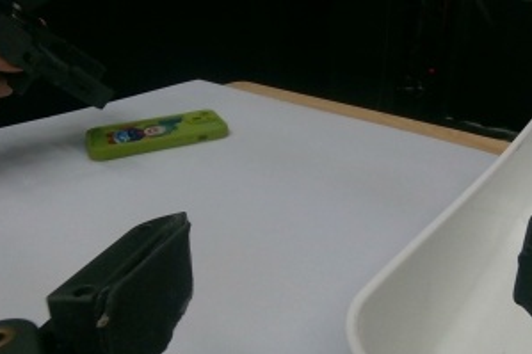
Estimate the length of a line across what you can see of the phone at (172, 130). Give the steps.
Actual size ≈ 14.8 cm
Edges: (88, 145), (225, 122)
Apparent size = √((225 - 88)² + (145 - 122)²) = 139 px
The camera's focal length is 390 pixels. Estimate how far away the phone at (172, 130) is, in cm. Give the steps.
Depth = focal length × actual size / apparent size = 390 × 14.8 / 139 = 41.5 cm
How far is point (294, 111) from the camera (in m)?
0.532
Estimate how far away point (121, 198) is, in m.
0.339
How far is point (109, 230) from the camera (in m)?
0.298
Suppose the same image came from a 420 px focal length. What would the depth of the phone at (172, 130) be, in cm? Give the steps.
Depth = focal length × actual size / apparent size = 420 × 14.8 / 139 = 44.7 cm
